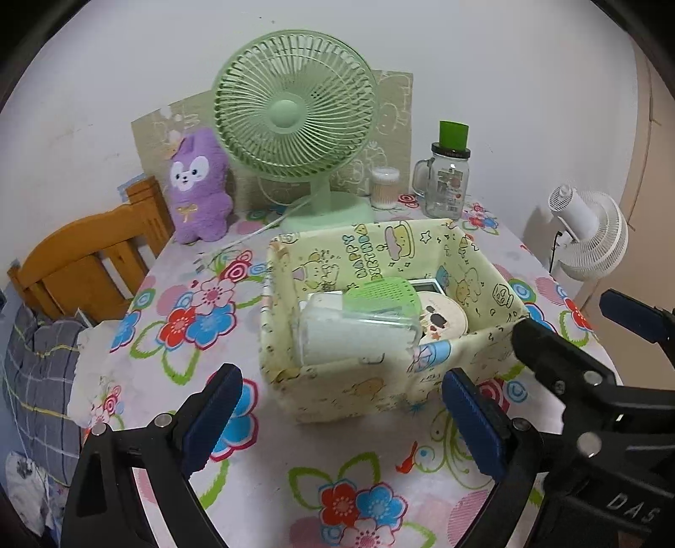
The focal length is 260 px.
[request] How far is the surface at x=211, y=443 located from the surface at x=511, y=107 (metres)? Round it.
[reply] Around 0.77 metres.
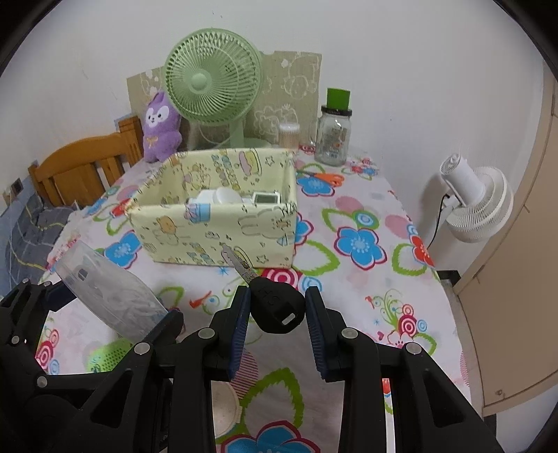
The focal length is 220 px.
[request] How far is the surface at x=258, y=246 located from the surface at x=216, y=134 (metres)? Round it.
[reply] Around 0.50 metres.
